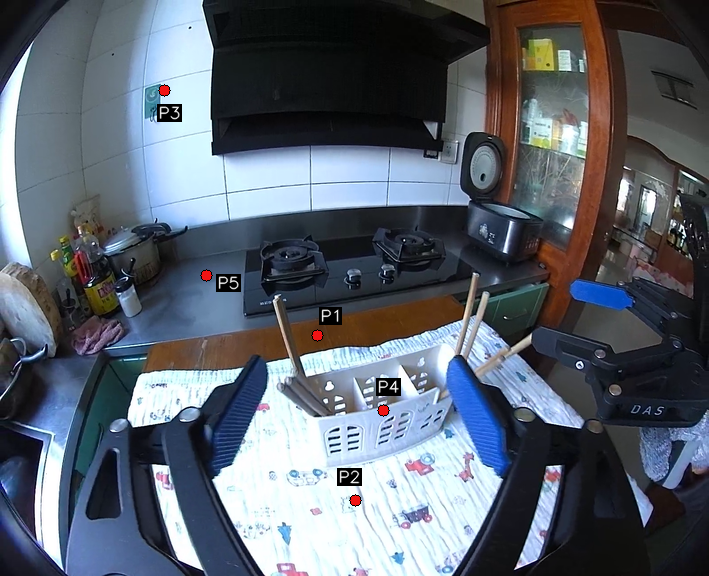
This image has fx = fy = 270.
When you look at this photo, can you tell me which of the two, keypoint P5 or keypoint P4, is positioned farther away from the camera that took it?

keypoint P5

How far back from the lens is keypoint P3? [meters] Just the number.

0.609

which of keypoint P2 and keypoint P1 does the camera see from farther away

keypoint P1

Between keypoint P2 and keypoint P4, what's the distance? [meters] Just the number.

0.153

